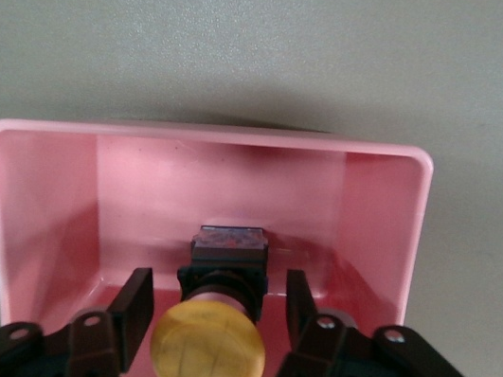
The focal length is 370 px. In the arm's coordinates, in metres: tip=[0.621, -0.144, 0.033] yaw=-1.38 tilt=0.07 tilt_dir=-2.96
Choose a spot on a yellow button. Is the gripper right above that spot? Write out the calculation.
Yellow button: pixel (204, 339)
Spot straight below the gripper: (221, 289)
Error right in the image ~ -0.002 m
Error up in the image ~ 0.011 m (measured parallel to the ground, though from here the point appears below the landing spot)
Image right, in the arm's axes = (cos(yaw), sin(yaw)) = (cos(-1.38), sin(-1.38)) = (0.190, -0.982)
Image up, in the arm's axes = (-sin(yaw), cos(yaw)) = (0.982, 0.190)
Move = error right * image right + error up * image up = -0.002 * (0.190, -0.982) + 0.011 * (0.982, 0.190) = (0.010, 0.004) m
Goal = tip + move = (0.621, -0.144) + (0.010, 0.004) = (0.631, -0.140) m
Distance to move = sqrt(0.010**2 + 0.004**2) = 0.011 m
Lined up (within 0.02 m)? 0.011 < 0.02, so yes
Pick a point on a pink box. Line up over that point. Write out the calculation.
Pink box: pixel (95, 201)
Spot straight below the gripper: (221, 289)
Error right in the image ~ -0.065 m
Error up in the image ~ 0.033 m
Image right, in the arm's axes = (cos(yaw), sin(yaw)) = (cos(-1.38), sin(-1.38)) = (0.190, -0.982)
Image up, in the arm's axes = (-sin(yaw), cos(yaw)) = (0.982, 0.190)
Move = error right * image right + error up * image up = -0.065 * (0.190, -0.982) + 0.033 * (0.982, 0.190) = (0.020, 0.070) m
Goal = tip + move = (0.621, -0.144) + (0.020, 0.070) = (0.641, -0.074) m
Distance to move = sqrt(0.020**2 + 0.070**2) = 0.073 m
Lined up to begin with (within 0.02 m)? 0.073 >= 0.02, so no
